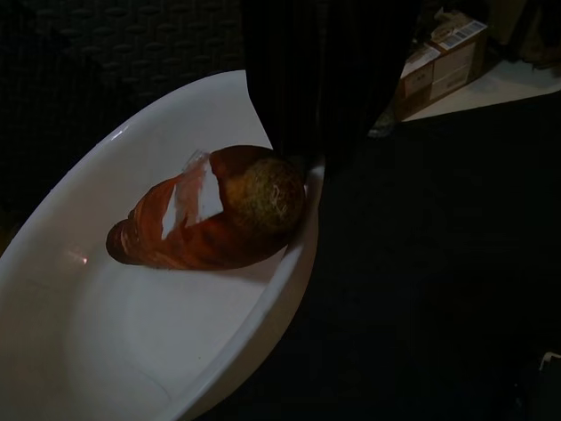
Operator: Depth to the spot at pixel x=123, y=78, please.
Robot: Its depth is about 0.534 m.
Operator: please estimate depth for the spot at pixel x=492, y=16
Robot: It's about 0.576 m away.
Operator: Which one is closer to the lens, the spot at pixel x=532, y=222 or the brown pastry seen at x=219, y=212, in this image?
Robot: the brown pastry seen at x=219, y=212
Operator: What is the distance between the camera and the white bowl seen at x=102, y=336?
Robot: Looks like 0.160 m.
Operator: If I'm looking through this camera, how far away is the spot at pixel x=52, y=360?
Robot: Roughly 0.151 m.
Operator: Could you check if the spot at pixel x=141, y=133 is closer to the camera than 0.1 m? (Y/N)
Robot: N
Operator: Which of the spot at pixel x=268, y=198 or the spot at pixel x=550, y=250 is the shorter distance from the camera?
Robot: The spot at pixel x=268, y=198, it seems.
